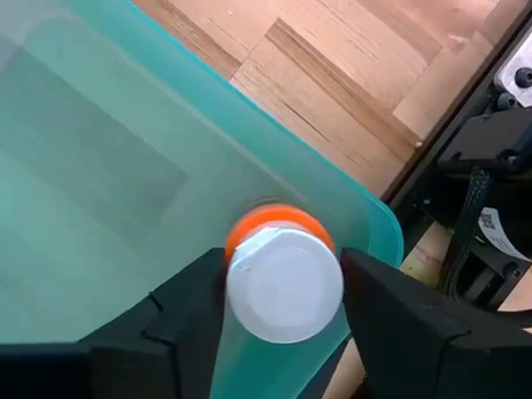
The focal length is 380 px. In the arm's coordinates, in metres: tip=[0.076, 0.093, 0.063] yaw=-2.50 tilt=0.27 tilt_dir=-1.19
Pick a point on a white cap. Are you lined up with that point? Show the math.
White cap: at (284, 275)
Going straight down, the gripper lands at: (291, 266)
Error right in the image ≈ -0.005 m
Error up in the image ≈ 0.004 m
Image right, in the arm's axes = (cos(yaw), sin(yaw)) = (cos(-2.50), sin(-2.50)) = (-0.801, -0.598)
Image up, in the arm's axes = (-sin(yaw), cos(yaw)) = (0.598, -0.801)
Move = error right × image right + error up × image up = -0.005 × (-0.801, -0.598) + 0.004 × (0.598, -0.801) = (0.006, 0.000) m
Target = tip + move = (0.076, 0.093) + (0.006, 0.000) = (0.082, 0.093) m
Length of the move = √(0.006² + 0.000²) = 0.006 m
Lined up (within 0.02 m)? 0.006 < 0.02, so yes
